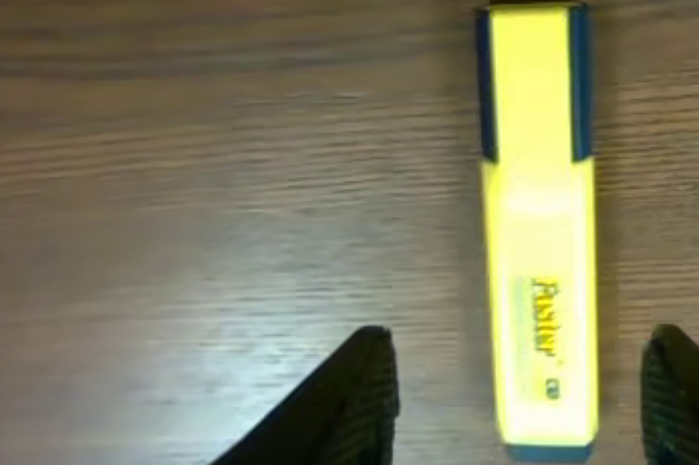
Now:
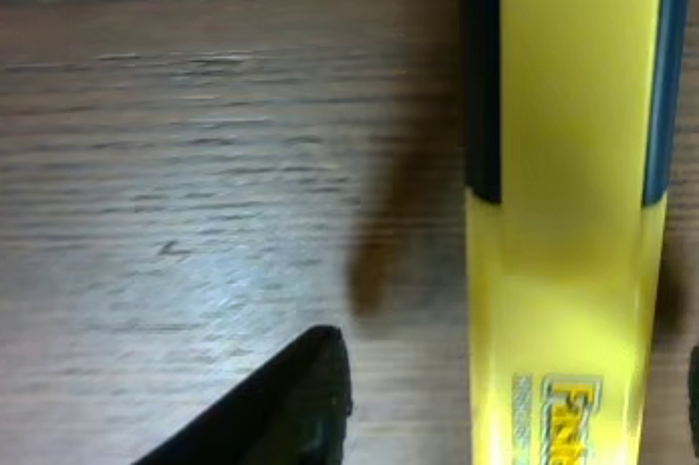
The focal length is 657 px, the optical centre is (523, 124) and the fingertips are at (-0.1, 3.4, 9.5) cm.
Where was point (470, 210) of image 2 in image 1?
[481, 166]
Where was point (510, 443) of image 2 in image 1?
[513, 324]
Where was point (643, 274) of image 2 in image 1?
[580, 204]
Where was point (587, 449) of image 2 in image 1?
[560, 325]
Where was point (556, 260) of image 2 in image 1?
[531, 199]
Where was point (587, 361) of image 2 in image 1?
[554, 262]
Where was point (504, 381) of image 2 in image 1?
[507, 282]
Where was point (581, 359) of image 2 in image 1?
[550, 261]
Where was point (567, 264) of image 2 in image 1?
[536, 199]
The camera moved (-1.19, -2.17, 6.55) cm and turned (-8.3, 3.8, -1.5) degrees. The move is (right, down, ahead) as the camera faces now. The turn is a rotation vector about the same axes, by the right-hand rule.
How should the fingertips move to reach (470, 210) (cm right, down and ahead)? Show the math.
Match in image 1: (481, 166)
Lens distortion: small
Without the rotation = (481, 166) rotated by (8.3, -3.8, 1.5) degrees = (437, 69)
Parallax in y = 69 − 210 = -141 px
Pixels from centre = 69 − 124 = -55 px
Depth = (focal length × move down − pixels from centre × move ahead) ÷ parallax = (657 × (-2.17) − (-55) × 6.55) ÷ (-141) = (-1425.69 − (-360.25)) ÷ (-141) = -1065.44 ÷ (-141) = 7.6 cm
Right of the camera = (x − centre x) × depth ÷ focal length = (470 − 523) × 7.6 ÷ 657 = -0.6 cm
Down from the camera = (y − centre y) × depth ÷ focal length = (210 − 124) × 7.6 ÷ 657 = 1.0 cm
From the fingertips = (right, down, depth) − fingertips = (-0.6, 1.0, 7.6) − (-0.1, 3.4, 9.5) = (-0.5, -2.4, -1.9) cm
Between the fingers? no
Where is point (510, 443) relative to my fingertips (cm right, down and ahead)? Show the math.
Match in image 1: (513, 324)
Lens distortion: small
Without the rotation = (513, 324) rotated by (8.3, -3.8, 1.5) degrees = (466, 223)
Parallax in y = 223 − 443 = -220 px
Pixels from centre = 223 − 124 = 99 px
Depth = (focal length × move down − pixels from centre × move ahead) ÷ parallax = (657 × (-2.17) − 99 × 6.55) ÷ (-220) = (-1425.69 − 648.45) ÷ (-220) = -2074.14 ÷ (-220) = 9.4 cm
Right of the camera = (x − centre x) × depth ÷ focal length = (510 − 523) × 9.4 ÷ 657 = -0.2 cm
Down from the camera = (y − centre y) × depth ÷ focal length = (443 − 124) × 9.4 ÷ 657 = 4.6 cm
From the fingertips = (right, down, depth) − fingertips = (-0.2, 4.6, 9.4) − (-0.1, 3.4, 9.5) = (-0.1, 1.2, -0.1) cm
Between the fingers? maybe
